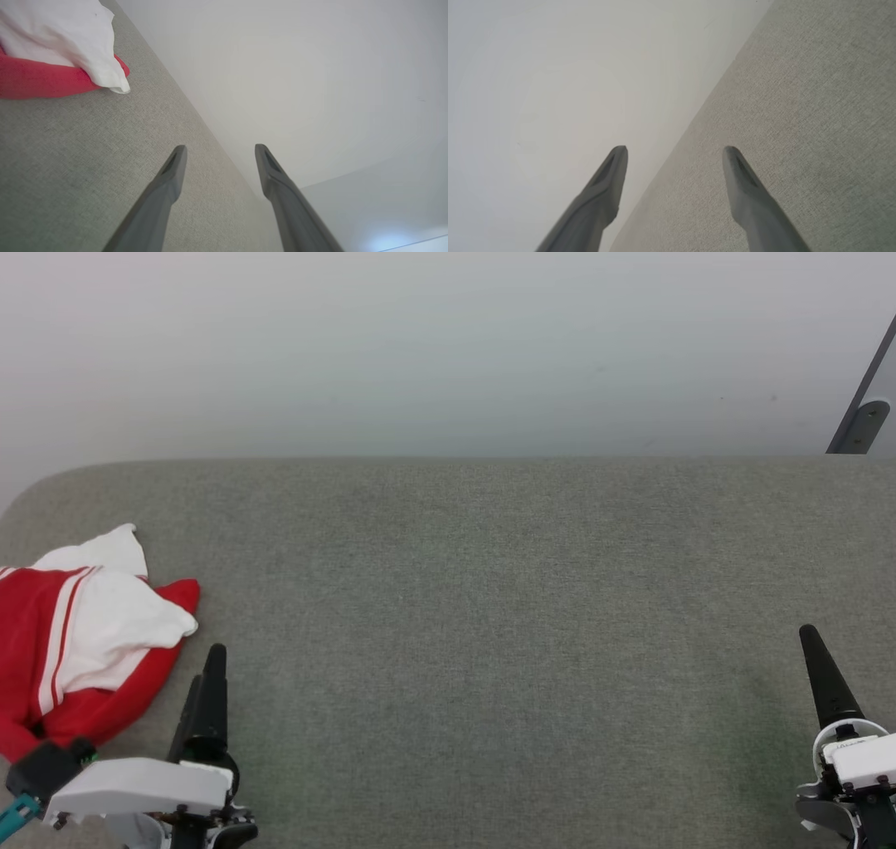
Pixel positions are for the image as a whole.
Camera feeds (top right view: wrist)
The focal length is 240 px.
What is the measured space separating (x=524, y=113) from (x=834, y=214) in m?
0.62

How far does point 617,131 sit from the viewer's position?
1.964 ft

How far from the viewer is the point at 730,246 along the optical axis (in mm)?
220

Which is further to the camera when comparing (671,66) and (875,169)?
(671,66)

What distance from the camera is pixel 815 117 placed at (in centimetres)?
18.1

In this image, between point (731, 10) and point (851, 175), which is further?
point (731, 10)

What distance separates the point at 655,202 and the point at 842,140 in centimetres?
34.1

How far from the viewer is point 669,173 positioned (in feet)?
1.39

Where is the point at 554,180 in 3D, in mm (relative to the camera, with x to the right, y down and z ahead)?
(-334, 155, 696)

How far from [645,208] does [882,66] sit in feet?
1.46

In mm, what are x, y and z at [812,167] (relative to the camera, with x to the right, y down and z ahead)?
(99, 29, 171)

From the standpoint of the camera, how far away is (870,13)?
16.4cm

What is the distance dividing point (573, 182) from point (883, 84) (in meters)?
0.72

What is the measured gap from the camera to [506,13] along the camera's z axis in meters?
0.44

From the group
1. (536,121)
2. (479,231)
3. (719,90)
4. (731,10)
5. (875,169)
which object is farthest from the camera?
(479,231)

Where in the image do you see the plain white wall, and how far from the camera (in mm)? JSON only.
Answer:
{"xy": [481, 57], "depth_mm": 490}

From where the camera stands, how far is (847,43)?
0.17 metres

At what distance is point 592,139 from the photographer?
612 mm
